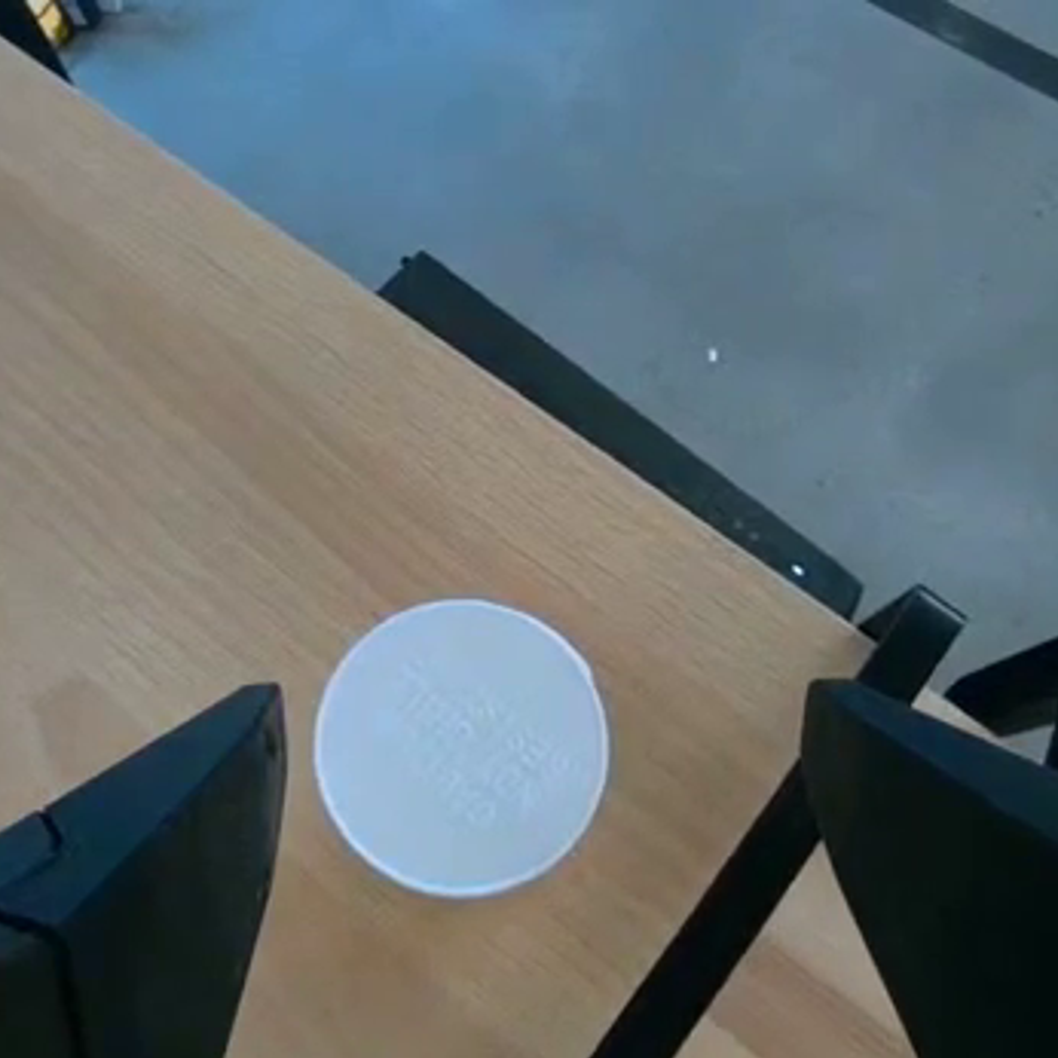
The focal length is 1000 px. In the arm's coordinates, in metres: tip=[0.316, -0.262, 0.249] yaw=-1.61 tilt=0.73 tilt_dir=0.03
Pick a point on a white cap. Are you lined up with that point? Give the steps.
White cap: pixel (460, 750)
Going straight down, the gripper lands at: (553, 774)
Offset right in the image: about -0.013 m
Offset up in the image: about 0.003 m
Image right, in the arm's axes = (cos(yaw), sin(yaw)) = (cos(-1.61), sin(-1.61)) = (-0.039, -0.999)
Image up, in the arm's axes = (-sin(yaw), cos(yaw)) = (0.999, -0.039)
Move = offset right * image right + offset up * image up = -0.013 * (-0.039, -0.999) + 0.003 * (0.999, -0.039) = (0.004, 0.013) m
Target = tip + move = (0.316, -0.262) + (0.004, 0.013) = (0.320, -0.249) m
Length of the move = sqrt(0.004^2 + 0.013^2) = 0.014 m
Lined up (within 0.02 m)? 0.014 < 0.02, so yes
